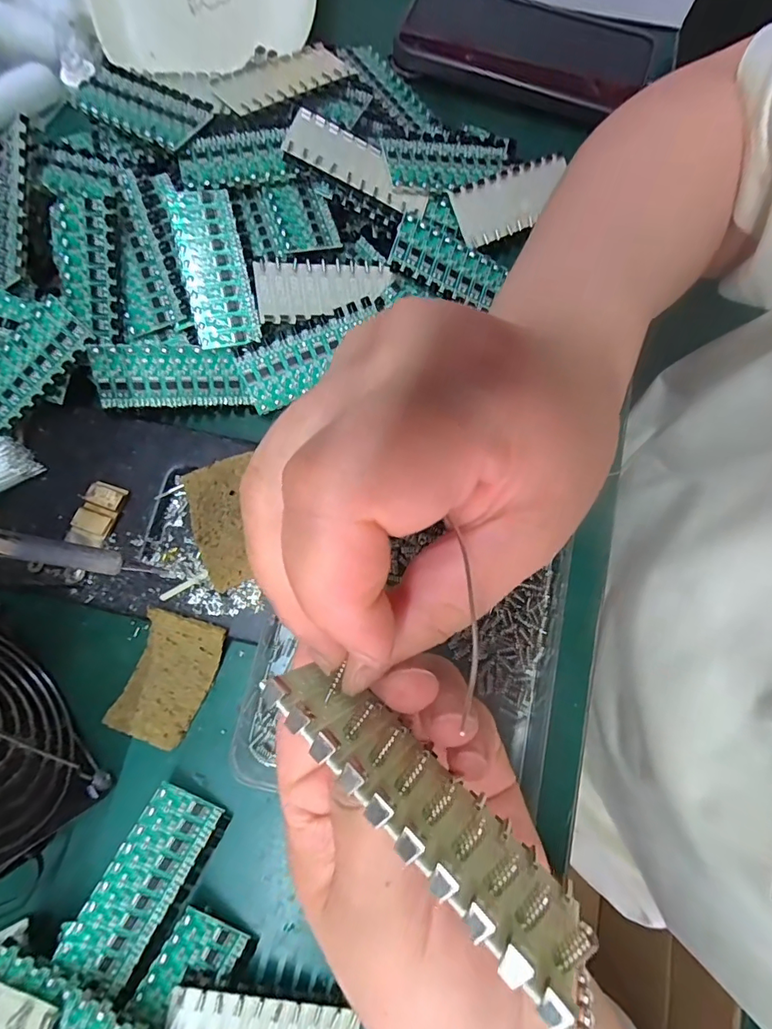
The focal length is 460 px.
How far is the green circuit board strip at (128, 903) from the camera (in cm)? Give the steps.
Endpoints: (189, 792), (82, 979)
True span ≈ 9.3 cm
Span in the image = √((189 − 82)² + (979 − 792)²) = 215 px
Depth = focal length × true span / span in the image = 460 × 9.3 / 215 = 19.9 cm
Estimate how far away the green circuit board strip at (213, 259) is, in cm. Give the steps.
Endpoints: (193, 190), (232, 347)
True span ≈ 8.2 cm
Span in the image = √((232 − 193)² + (347 − 190)²) = 162 px
Depth = focal length × true span / span in the image = 460 × 8.2 / 162 = 23.3 cm
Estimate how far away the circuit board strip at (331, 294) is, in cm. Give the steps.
Endpoints: (253, 277), (395, 279)
True span ≈ 7.5 cm
Span in the image = √((395 − 253)² + (279 − 277)²) = 142 px
Depth = focal length × true span / span in the image = 460 × 7.5 / 142 = 24.3 cm
